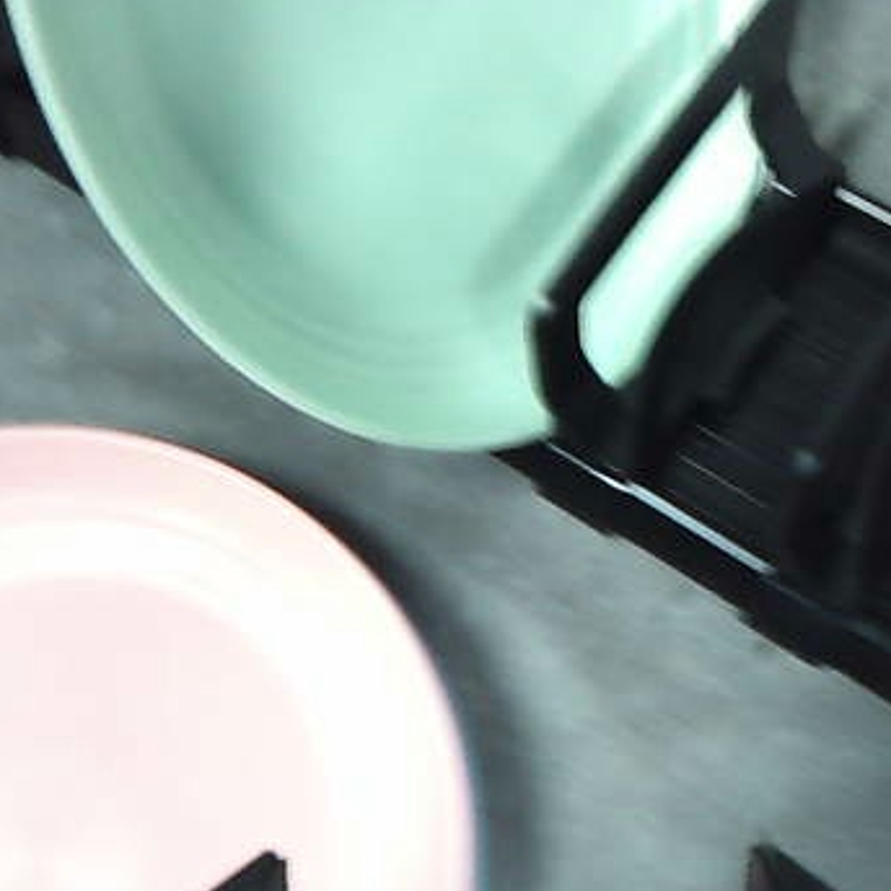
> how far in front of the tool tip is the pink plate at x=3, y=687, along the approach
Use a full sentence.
In the pointing direction, the distance still to close between the jaws and the pink plate at x=3, y=687 is 161 millimeters.
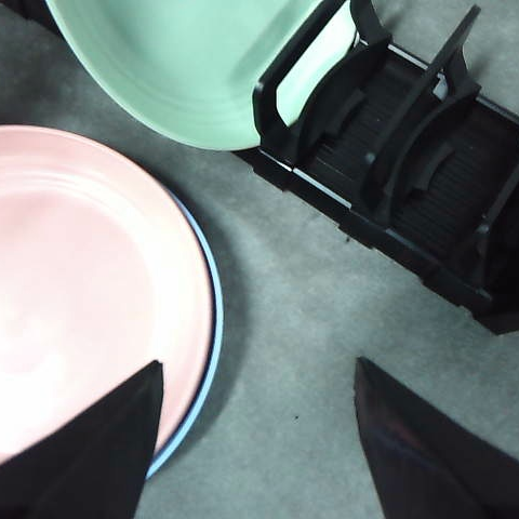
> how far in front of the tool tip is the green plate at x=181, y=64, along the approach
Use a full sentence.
In the pointing direction, the distance still to close between the jaws and the green plate at x=181, y=64 is 175 millimeters.
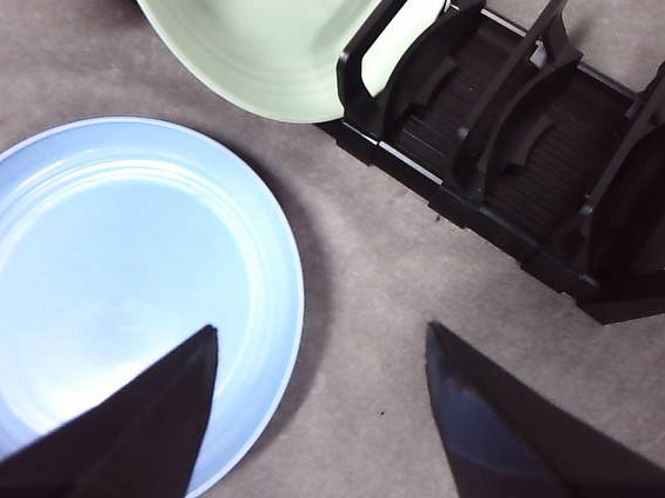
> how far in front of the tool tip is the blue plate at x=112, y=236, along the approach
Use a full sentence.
In the pointing direction, the distance still to close between the jaws and the blue plate at x=112, y=236 is 160 millimeters.
